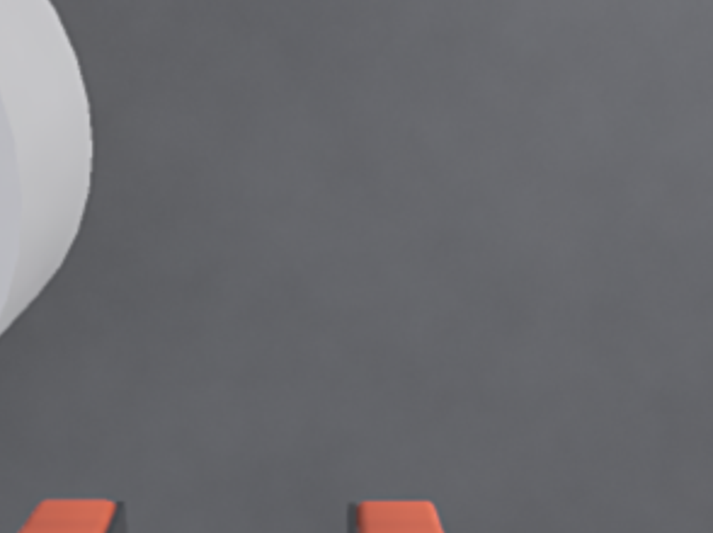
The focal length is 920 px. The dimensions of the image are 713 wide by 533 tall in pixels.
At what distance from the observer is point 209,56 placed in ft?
0.649

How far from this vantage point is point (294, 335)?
217 millimetres

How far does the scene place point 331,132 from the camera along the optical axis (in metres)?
0.203

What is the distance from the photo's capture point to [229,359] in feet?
0.716

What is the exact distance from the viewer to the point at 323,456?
22.7 centimetres

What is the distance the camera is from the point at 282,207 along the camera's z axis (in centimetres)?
20.8

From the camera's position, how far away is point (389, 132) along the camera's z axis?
0.667 ft

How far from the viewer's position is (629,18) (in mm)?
197
